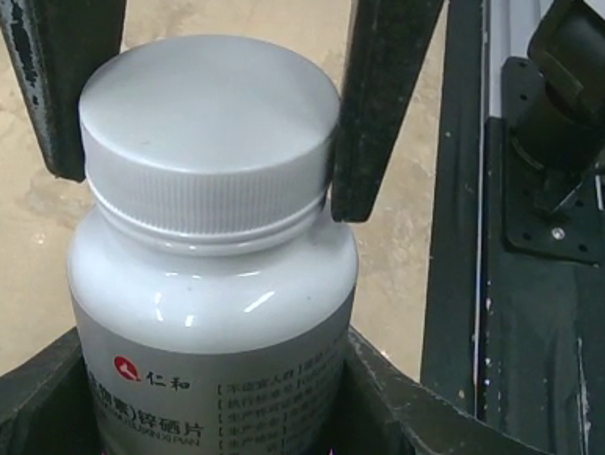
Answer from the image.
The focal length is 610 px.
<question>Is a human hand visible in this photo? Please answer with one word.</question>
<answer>No</answer>
<question>Pixel column 256, row 143 vs pixel column 423, row 129, which is nearer the lens? Tell me briefly.</question>
<answer>That's pixel column 256, row 143.</answer>
<question>Estimate the camera's range to the spot at column 460, row 226. Use mm. Tell me briefly.</question>
<answer>469mm from the camera.</answer>
<question>between the white pill bottle at column 212, row 320 and pixel column 478, row 65 which is further from camera
Tell me briefly.</question>
<answer>Pixel column 478, row 65, I'd say.</answer>
<question>how far away is the cap at column 209, row 132 from the camera in this shot
Use mm. Tell me briefly.</question>
<answer>I'd estimate 83mm.</answer>
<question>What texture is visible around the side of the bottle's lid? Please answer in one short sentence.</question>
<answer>The side of the lid has fine vertical ridges.</answer>
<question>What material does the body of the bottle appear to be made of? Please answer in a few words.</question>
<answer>Glossy white plastic</answer>
